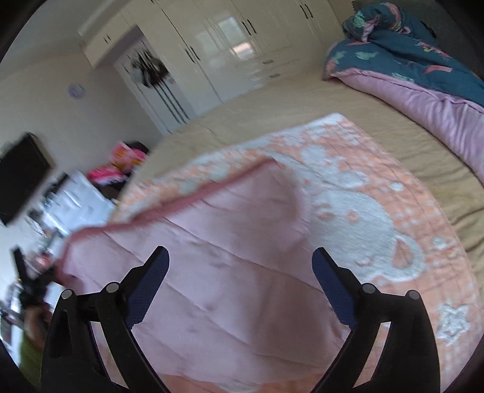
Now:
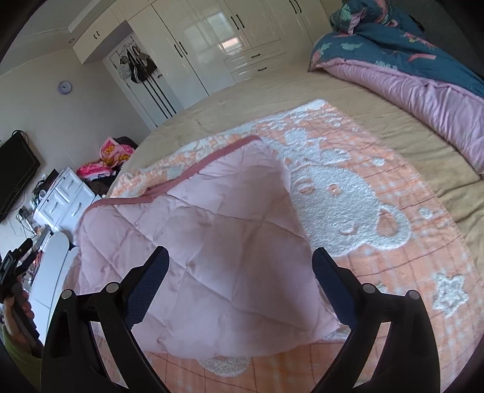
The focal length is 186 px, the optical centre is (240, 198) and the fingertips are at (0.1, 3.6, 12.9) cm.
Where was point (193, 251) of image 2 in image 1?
[208, 292]
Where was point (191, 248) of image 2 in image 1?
[206, 288]
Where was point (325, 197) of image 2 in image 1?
[343, 224]
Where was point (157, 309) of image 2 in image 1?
[176, 344]
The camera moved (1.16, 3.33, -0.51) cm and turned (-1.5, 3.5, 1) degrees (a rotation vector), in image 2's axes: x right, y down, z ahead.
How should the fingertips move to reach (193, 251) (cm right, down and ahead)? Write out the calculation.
In image 1: (208, 292)
Lens distortion: too large to triangulate
Estimated depth: about 19.1 cm
Right of the camera: about -5.1 cm
Down from the camera: about 5.7 cm
Offset = (right, down, depth) - fingertips = (-5.1, 5.7, 19.1) - (0.1, 3.6, 12.9) = (-5.2, 2.1, 6.2) cm
Would closing now pinch that exact spot? no
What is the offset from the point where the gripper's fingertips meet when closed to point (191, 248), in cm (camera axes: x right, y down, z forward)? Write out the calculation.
In image 1: (206, 288)
Lens distortion: too large to triangulate
Estimated depth: about 19.4 cm
Right of the camera: about -5.4 cm
Down from the camera: about 5.4 cm
Offset = (right, down, depth) - fingertips = (-5.4, 5.4, 19.4) - (0.1, 3.6, 12.9) = (-5.5, 1.8, 6.5) cm
Would closing now pinch that exact spot? no
